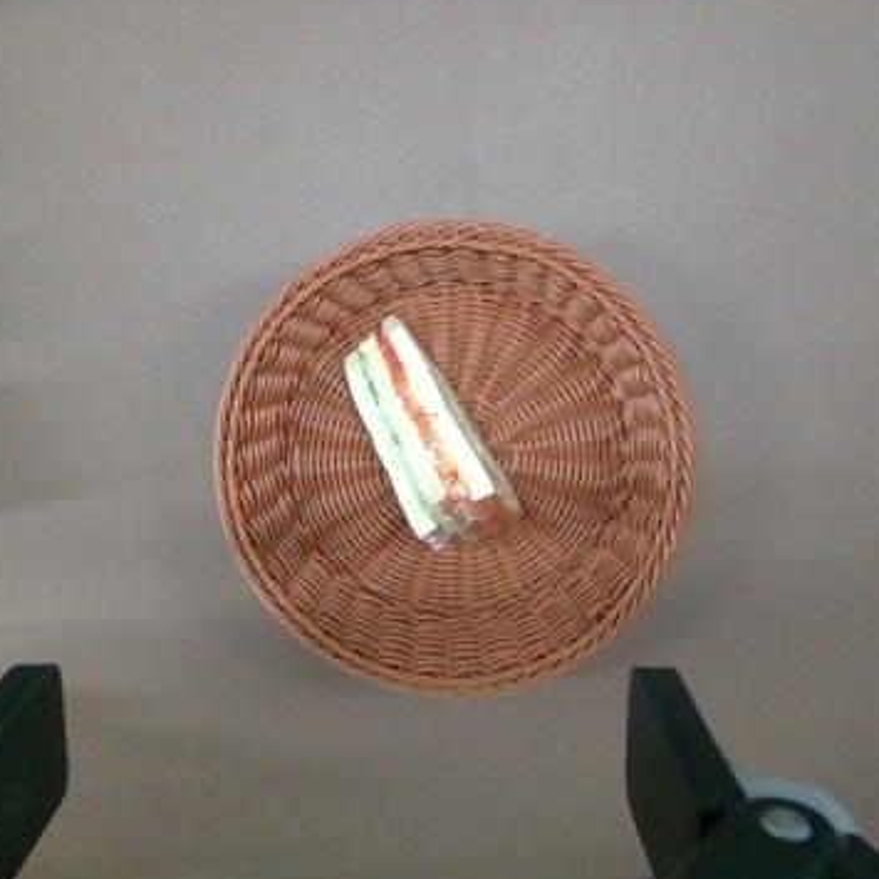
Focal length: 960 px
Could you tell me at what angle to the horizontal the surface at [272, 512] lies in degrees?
52°.
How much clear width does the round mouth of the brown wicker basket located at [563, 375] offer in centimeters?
27.3 centimetres.
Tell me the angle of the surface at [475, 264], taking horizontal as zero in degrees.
62°.
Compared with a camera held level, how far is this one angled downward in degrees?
82°.
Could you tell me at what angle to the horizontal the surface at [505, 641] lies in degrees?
48°.
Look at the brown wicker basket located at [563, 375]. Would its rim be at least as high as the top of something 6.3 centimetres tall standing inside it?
No.
